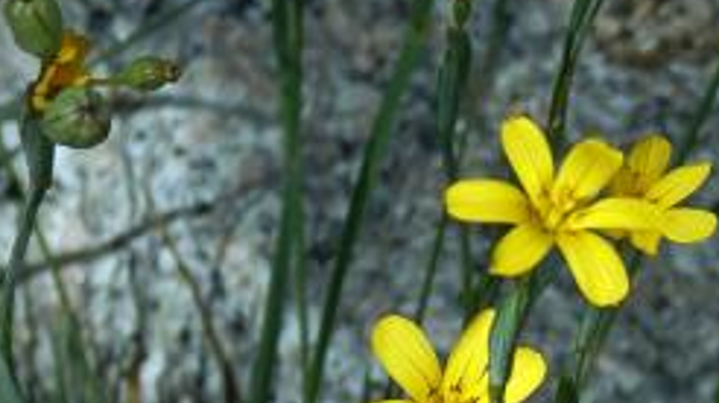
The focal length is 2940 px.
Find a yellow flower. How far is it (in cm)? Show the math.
Pixel: (556, 211)
Opposite edges: (457, 182), (626, 270)
Apparent size = √((626 − 457)² + (270 − 182)²) = 191 px
Actual size ≈ 2.0 cm
Distance = focal length × actual size ÷ apparent size = 2940 × 2.0 ÷ 191 = 30.8 cm
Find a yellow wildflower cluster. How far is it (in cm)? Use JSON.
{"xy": [530, 238], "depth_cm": 30.2}
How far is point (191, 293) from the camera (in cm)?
49.3
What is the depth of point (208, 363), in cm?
49.0
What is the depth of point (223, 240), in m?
0.496
